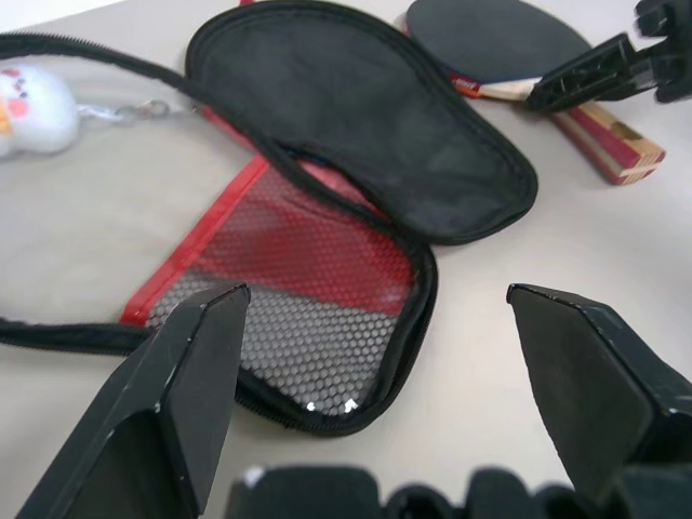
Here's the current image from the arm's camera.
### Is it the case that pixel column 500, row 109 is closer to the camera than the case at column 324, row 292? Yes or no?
no

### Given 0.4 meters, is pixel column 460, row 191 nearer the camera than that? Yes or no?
yes

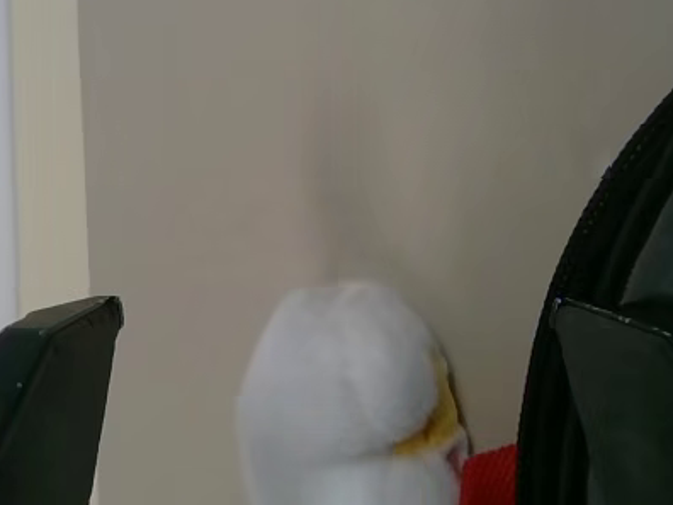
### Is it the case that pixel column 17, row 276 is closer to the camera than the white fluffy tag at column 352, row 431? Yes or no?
no

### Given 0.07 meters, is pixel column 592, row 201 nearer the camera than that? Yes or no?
no

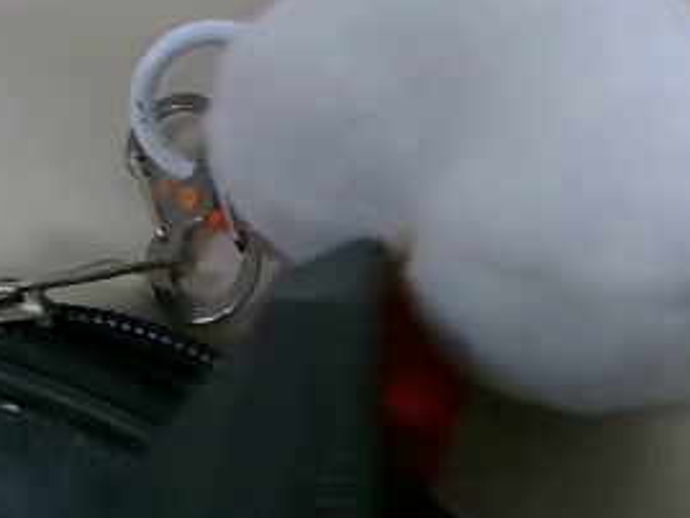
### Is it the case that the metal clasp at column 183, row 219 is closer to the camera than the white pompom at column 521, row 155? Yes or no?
no

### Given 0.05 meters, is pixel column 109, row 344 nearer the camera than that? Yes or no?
no

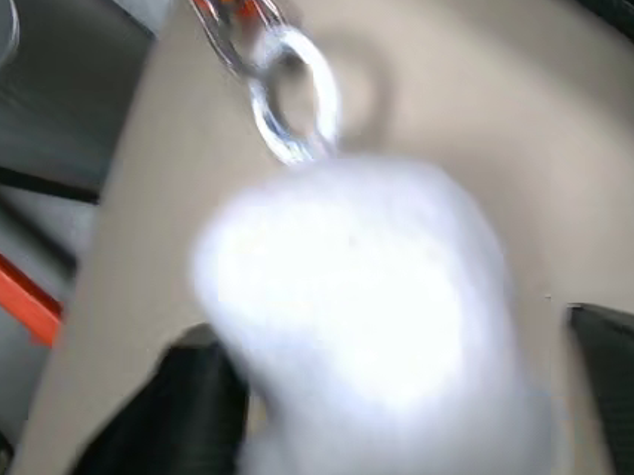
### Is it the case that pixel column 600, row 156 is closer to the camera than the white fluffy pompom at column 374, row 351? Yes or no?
no

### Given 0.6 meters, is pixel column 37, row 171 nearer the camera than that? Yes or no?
yes

